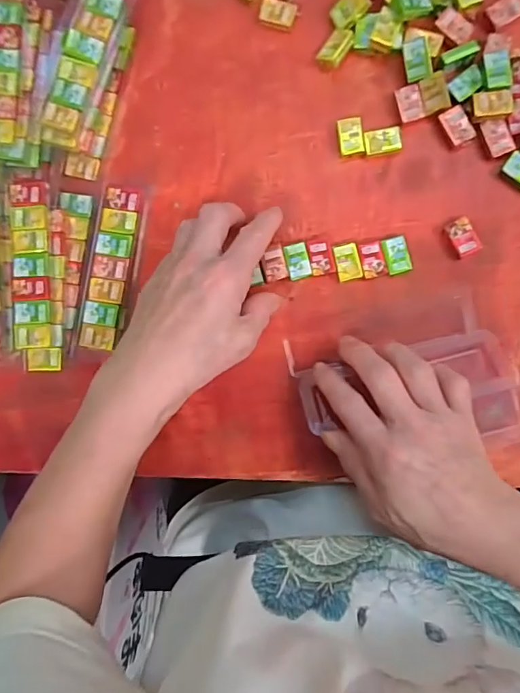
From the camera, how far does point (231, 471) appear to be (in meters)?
0.356

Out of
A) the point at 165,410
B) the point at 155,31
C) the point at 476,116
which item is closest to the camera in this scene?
the point at 165,410

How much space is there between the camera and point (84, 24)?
0.344 m

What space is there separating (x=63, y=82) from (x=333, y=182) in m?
0.204

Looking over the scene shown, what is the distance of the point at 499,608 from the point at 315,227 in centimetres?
26.6

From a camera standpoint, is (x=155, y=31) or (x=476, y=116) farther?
(x=155, y=31)

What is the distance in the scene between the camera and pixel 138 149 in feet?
1.217

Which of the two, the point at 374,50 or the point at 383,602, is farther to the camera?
the point at 374,50

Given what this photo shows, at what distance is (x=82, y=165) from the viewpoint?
1.211 feet

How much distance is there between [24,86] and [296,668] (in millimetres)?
407

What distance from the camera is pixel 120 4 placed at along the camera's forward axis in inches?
13.48

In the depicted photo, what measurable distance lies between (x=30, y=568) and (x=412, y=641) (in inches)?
8.51

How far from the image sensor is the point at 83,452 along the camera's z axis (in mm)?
277

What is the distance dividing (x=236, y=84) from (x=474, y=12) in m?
0.176

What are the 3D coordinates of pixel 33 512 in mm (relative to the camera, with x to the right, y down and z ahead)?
(-135, 99, 286)

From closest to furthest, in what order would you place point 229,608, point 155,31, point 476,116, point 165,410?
1. point 229,608
2. point 165,410
3. point 476,116
4. point 155,31

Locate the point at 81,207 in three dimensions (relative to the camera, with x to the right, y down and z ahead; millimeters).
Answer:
(-136, -105, 368)

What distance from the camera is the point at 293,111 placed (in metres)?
0.361

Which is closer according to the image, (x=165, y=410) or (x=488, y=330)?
(x=165, y=410)

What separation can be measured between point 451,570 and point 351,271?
0.201 meters

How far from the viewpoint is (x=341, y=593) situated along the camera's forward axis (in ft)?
0.890

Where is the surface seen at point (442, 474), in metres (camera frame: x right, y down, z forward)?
(0.107, 0.075, 0.285)

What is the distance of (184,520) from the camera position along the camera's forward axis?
467 millimetres
